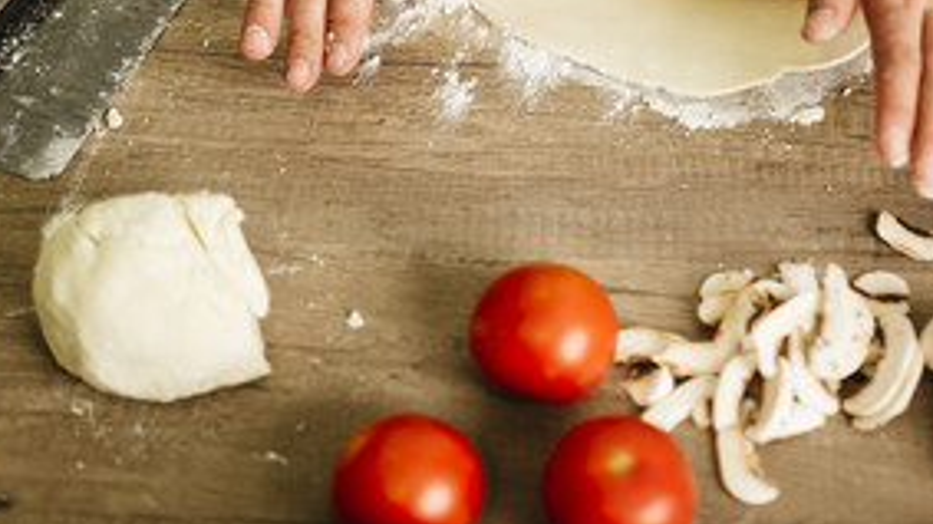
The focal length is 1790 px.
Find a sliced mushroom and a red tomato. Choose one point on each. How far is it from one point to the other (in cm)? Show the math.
Sliced mushroom: pixel (736, 436), depth ≈ 65.3 cm
Red tomato: pixel (545, 334), depth ≈ 63.4 cm
Gap in the image plane ≈ 8.0 cm
Depth gap = 65.3 - 63.4 = 1.9 cm
Total distance = sqrt(gap in the image plane^2 + depth gap^2) = sqrt(8.0^2 + 1.9^2) = 8.2 cm
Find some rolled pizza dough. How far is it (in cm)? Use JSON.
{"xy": [661, 1], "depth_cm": 78.8}
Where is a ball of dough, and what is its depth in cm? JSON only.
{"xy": [153, 294], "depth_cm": 64.2}
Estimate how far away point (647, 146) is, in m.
0.733
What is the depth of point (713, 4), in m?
0.789
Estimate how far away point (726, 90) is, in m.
0.749
